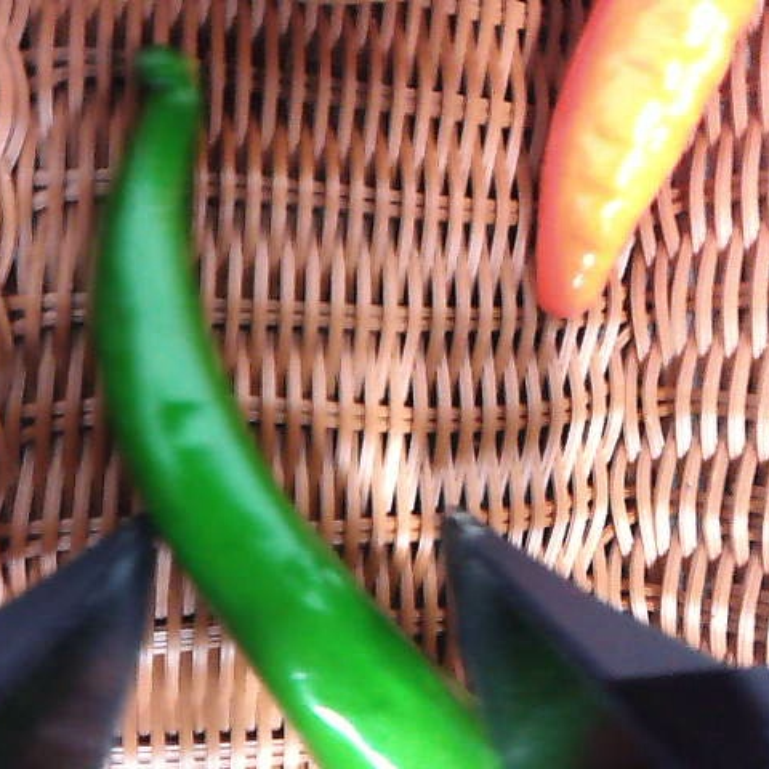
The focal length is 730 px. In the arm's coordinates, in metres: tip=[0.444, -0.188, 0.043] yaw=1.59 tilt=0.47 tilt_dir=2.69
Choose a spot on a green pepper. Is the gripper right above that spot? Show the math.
Green pepper: pixel (225, 515)
Spot straight below the gripper: (300, 532)
Gap right in the picture ≈ -0.015 m
Gap up in the picture ≈ 0.004 m
Picture right, in the arm's axes = (cos(yaw), sin(yaw)) = (cos(1.59), sin(1.59)) = (-0.019, 1.000)
Picture up, in the arm's axes = (-sin(yaw), cos(yaw)) = (-1.000, -0.019)
Move = gap right · picture right + gap up · picture up = -0.015 · (-0.019, 1.000) + 0.004 · (-1.000, -0.019) = (-0.004, -0.015) m
New position = tip + move = (0.444, -0.188) + (-0.004, -0.015) = (0.440, -0.203) m
Length of the move = √((-0.004)² + (-0.015)²) = 0.016 m
Lined up (within 0.02 m)? 0.016 < 0.02, so yes
